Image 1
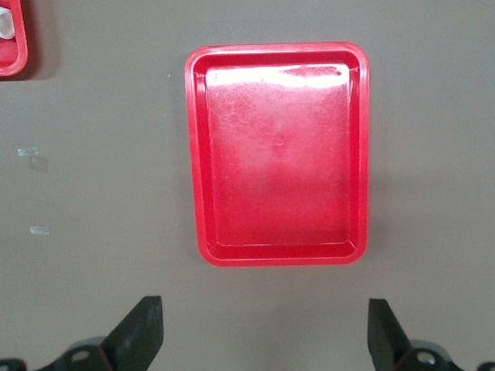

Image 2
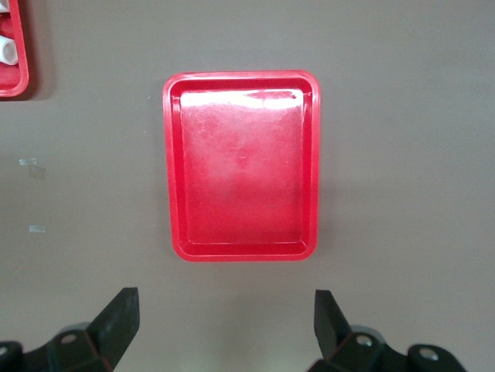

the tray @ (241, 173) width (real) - 266 mm
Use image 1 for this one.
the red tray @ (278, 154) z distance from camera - 549 mm
